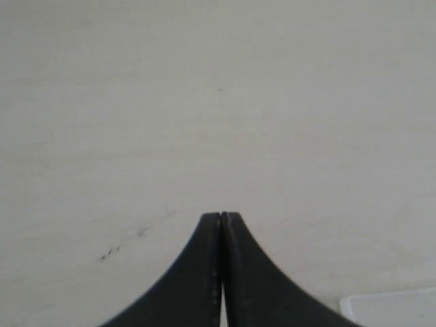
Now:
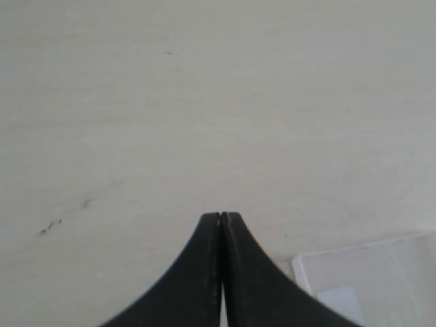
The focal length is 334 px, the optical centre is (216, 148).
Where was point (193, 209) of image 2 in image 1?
hidden
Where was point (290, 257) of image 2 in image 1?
[337, 298]
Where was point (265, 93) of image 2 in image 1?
[311, 129]
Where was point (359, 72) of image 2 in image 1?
[408, 109]
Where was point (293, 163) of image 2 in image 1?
[340, 201]
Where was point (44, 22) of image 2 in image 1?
[108, 61]
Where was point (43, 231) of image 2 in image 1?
[103, 257]
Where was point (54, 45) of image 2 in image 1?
[116, 83]
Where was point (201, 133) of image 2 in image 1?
[248, 168]
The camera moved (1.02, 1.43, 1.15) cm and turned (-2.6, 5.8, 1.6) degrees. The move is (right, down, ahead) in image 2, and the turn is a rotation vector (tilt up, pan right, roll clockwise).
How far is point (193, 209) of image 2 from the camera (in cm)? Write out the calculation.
Match in image 1: hidden, so can't triangulate
Depth ≈ 22.3 cm
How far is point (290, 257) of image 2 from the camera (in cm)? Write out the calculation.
Match in image 1: (337, 298)
Lens distortion: small
Without the rotation = (337, 298) rotated by (2.6, -5.8, -1.6) degrees = (302, 273)
Parallax in y = 273 - 257 = 16 px
Pixels from centre = 273 - 148 = 125 px
Depth = (focal length · move down - pixels from centre · move ahead) / parallax = (334 · 1.43 - 125 · 1.15) / 16 = (477.62 - 143.75) / 16 = 333.87 / 16 = 20.9 cm
